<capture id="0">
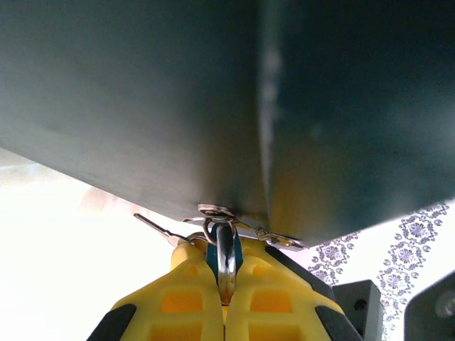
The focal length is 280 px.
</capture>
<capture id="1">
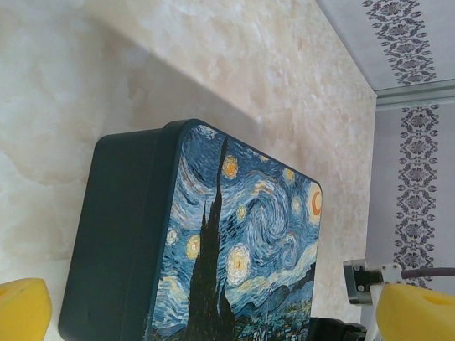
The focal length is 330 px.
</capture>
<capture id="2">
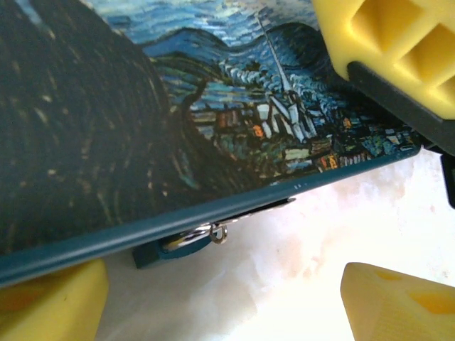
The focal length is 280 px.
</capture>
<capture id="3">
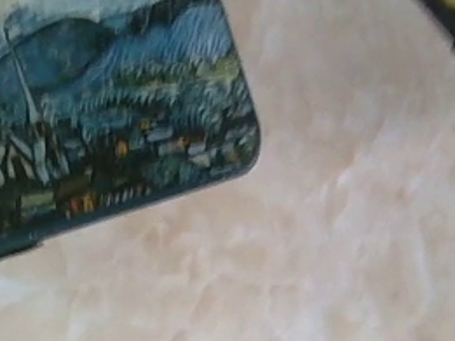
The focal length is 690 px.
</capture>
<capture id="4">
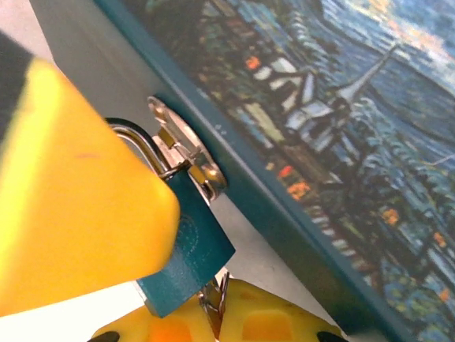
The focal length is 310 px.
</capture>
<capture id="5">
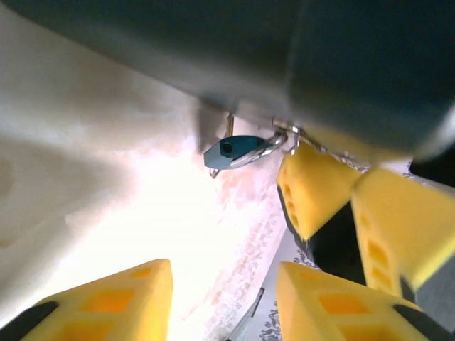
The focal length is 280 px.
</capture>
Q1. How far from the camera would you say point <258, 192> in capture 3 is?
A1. about 308 mm

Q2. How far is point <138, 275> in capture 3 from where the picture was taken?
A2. about 251 mm

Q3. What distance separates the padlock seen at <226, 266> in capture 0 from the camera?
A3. about 82 mm

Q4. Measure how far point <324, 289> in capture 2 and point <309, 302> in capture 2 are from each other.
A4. about 14 mm

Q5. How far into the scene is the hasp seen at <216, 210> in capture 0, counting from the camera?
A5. about 99 mm

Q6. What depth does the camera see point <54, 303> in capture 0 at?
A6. about 142 mm

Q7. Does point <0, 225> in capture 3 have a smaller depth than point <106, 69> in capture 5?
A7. no

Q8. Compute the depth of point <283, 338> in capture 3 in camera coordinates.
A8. about 298 mm

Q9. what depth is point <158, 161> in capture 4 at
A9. about 70 mm

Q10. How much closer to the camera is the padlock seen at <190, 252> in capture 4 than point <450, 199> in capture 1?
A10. 605 mm

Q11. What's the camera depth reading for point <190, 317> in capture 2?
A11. about 113 mm

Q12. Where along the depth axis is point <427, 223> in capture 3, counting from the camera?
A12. about 408 mm

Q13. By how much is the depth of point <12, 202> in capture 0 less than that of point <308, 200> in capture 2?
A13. 73 mm

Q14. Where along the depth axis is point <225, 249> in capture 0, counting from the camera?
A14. about 86 mm

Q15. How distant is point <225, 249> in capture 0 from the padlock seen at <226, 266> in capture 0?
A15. about 6 mm

